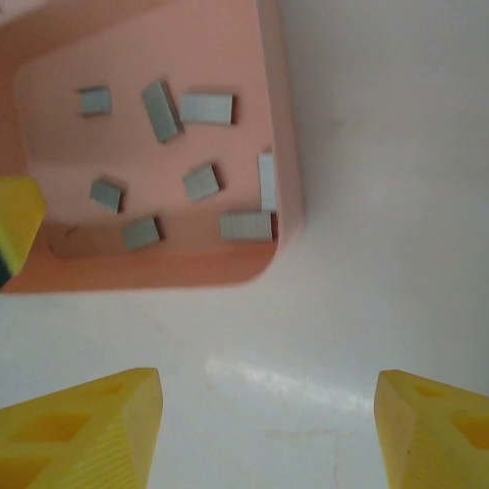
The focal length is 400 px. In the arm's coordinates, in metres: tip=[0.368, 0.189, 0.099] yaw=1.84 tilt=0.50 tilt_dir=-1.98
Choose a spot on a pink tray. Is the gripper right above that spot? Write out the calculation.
Pink tray: at (16, 58)
Spot straight below the gripper: (346, 294)
Gap right in the picture ≈ -0.181 m
Gap up in the picture ≈ 0.114 m
Picture right, in the arm's axes = (cos(yaw), sin(yaw)) = (cos(1.84), sin(1.84)) = (-0.266, 0.964)
Picture up, in the arm's axes = (-sin(yaw), cos(yaw)) = (-0.964, -0.266)
Move = gap right × picture right + gap up × picture up = -0.181 × (-0.266, 0.964) + 0.114 × (-0.964, -0.266) = (-0.062, -0.205) m
Target = tip + move = (0.368, 0.189) + (-0.062, -0.205) = (0.306, -0.016) m
Distance to move = √((-0.062)² + (-0.205)²) = 0.214 m
Lined up (within 0.02 m)? 0.214 ≥ 0.02, so no
